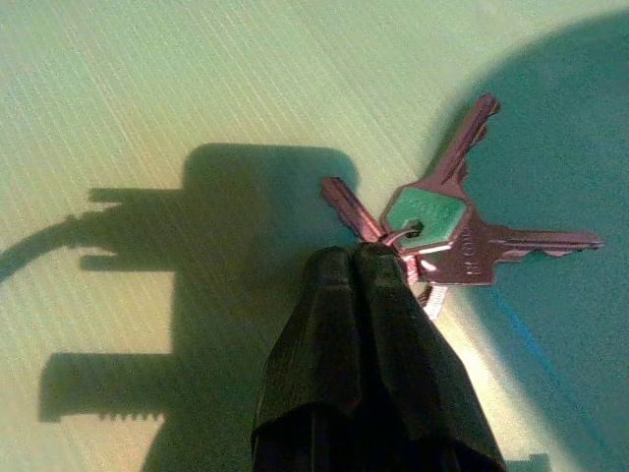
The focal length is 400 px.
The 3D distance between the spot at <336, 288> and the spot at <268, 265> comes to 3.7 centimeters.
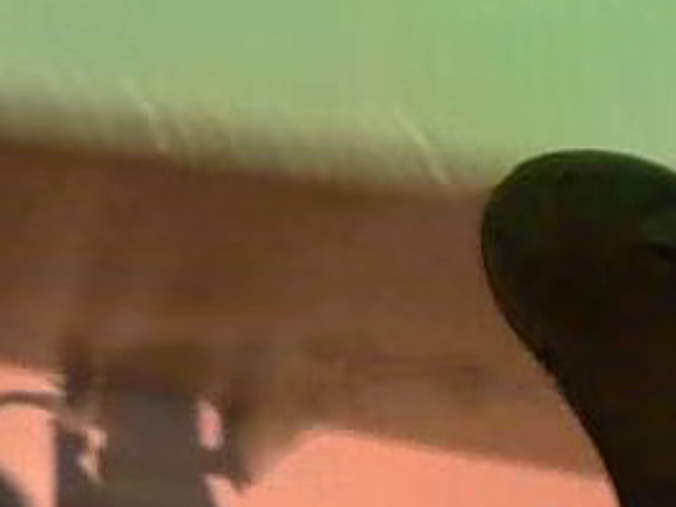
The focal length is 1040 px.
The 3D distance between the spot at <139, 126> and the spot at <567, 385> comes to 6.0 centimeters.
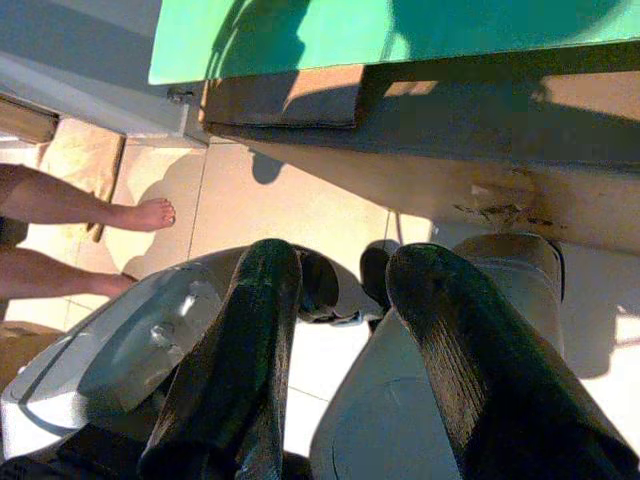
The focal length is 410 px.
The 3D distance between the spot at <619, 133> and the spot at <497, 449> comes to 21.9 centimeters.
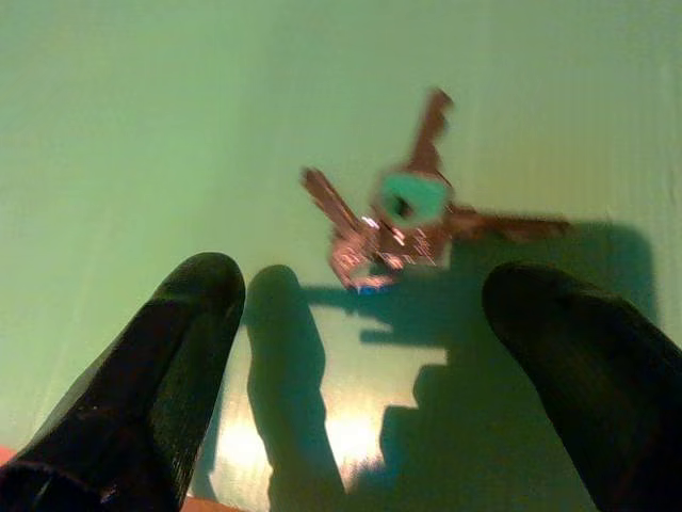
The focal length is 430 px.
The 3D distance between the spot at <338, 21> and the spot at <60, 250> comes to 12.4 centimeters.
